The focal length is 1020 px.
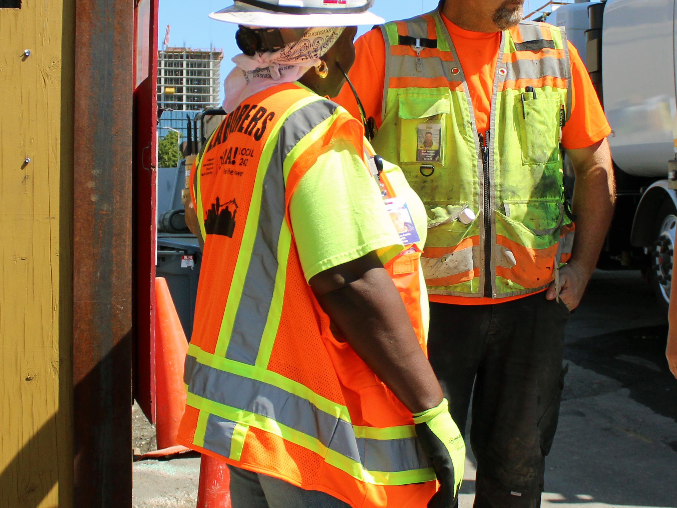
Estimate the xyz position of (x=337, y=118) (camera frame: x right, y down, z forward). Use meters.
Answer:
(0.00, -0.24, 1.81)

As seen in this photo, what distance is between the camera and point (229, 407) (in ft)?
5.93

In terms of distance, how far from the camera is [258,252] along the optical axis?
5.89 ft

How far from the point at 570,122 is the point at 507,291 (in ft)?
1.75

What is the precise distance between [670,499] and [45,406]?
2874 millimetres

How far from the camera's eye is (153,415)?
394 centimetres

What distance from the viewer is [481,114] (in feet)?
9.06

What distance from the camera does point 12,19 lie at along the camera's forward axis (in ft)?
8.97

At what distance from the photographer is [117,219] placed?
2.81 m

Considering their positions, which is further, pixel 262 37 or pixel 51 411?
pixel 51 411

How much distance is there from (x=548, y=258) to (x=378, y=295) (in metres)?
1.16

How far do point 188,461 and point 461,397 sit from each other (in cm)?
242

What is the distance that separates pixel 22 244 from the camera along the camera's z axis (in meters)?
2.77

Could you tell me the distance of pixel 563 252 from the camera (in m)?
2.87

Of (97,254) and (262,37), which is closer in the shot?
(262,37)

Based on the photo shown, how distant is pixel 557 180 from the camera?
2832mm

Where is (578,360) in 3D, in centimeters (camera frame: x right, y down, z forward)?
(178, 79, 763)

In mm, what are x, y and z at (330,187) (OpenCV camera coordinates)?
(-12, -113, 1723)

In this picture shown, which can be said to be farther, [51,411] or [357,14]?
[51,411]

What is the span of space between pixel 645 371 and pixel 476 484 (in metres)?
4.62

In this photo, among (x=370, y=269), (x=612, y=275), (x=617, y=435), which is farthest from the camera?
(x=612, y=275)

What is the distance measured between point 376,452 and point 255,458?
0.69ft

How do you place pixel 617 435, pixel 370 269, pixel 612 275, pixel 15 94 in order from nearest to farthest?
pixel 370 269 → pixel 15 94 → pixel 617 435 → pixel 612 275
